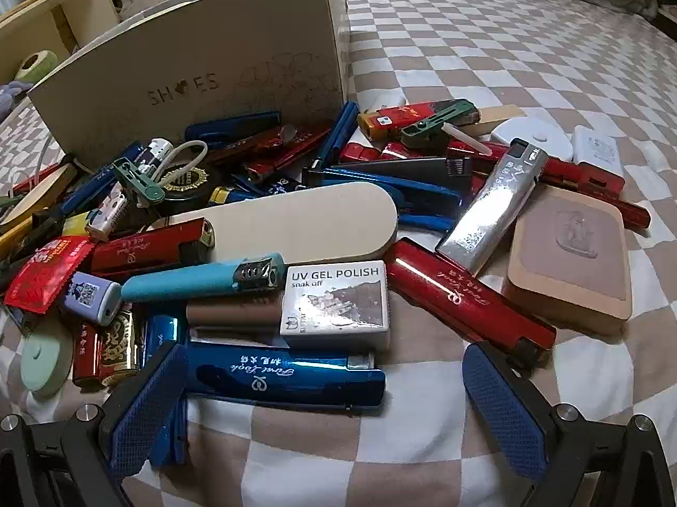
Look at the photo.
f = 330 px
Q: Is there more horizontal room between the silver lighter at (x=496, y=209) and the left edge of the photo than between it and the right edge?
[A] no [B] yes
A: B
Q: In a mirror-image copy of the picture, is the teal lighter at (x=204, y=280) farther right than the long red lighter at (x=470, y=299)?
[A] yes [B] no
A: A
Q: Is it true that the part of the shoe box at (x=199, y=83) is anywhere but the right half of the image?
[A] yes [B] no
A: A
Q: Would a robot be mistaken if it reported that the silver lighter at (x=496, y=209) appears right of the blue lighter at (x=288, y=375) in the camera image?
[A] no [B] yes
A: A
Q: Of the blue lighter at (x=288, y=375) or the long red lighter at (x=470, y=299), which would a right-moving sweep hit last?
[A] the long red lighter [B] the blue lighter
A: A
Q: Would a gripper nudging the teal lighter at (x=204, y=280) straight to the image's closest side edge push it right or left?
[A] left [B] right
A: A
